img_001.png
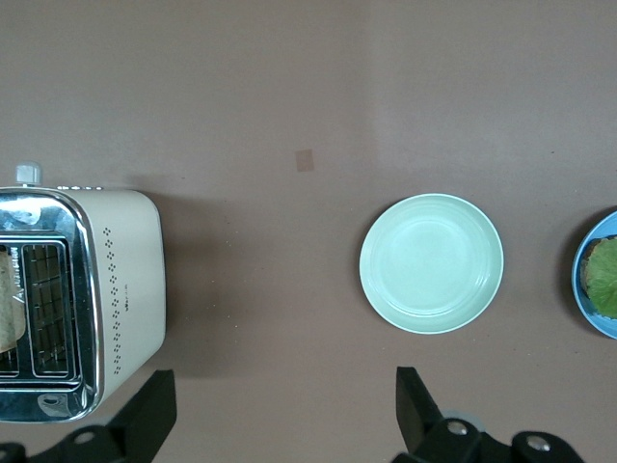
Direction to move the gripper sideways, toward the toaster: left.
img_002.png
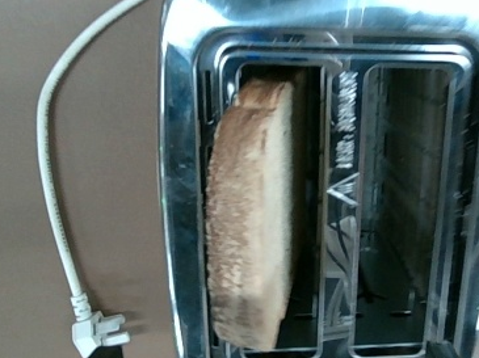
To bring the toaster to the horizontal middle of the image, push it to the left.
